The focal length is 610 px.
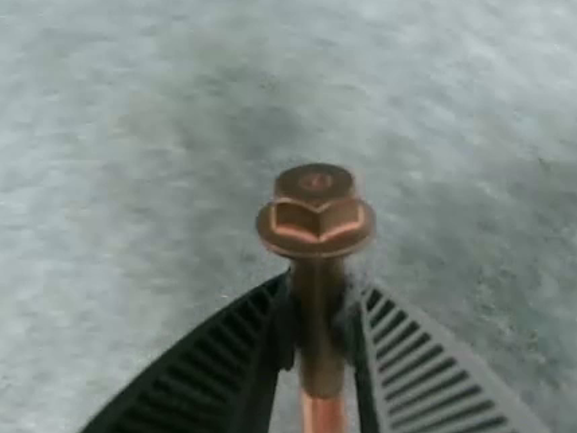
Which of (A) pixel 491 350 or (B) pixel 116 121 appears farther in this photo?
(B) pixel 116 121

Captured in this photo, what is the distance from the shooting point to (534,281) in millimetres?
263

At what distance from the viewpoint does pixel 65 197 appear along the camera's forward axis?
30.9 cm

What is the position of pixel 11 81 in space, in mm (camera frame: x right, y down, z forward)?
(-150, -73, 338)

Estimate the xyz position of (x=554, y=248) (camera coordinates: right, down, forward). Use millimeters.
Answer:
(119, 14, 266)

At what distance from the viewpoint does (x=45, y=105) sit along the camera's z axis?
12.98 inches

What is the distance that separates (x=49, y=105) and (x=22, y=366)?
135 millimetres

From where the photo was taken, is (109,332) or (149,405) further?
(109,332)

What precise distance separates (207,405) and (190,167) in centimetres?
21.9

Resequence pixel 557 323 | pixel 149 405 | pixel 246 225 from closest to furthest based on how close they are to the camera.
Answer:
1. pixel 149 405
2. pixel 557 323
3. pixel 246 225

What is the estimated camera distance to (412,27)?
315 mm

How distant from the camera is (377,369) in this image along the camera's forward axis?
10.1 cm

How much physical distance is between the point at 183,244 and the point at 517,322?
15.6cm

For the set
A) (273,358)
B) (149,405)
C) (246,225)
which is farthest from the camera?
(246,225)

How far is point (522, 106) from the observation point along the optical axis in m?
0.29

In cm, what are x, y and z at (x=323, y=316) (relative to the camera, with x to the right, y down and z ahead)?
(0.7, 2.1, 12.8)

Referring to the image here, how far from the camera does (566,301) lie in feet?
0.85

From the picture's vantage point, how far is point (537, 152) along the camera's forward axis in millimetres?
283

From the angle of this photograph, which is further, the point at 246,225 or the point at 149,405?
the point at 246,225

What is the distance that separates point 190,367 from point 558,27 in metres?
0.28

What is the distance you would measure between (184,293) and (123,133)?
93 millimetres

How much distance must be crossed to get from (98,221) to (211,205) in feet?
0.18

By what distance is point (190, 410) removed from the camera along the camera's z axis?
0.312ft
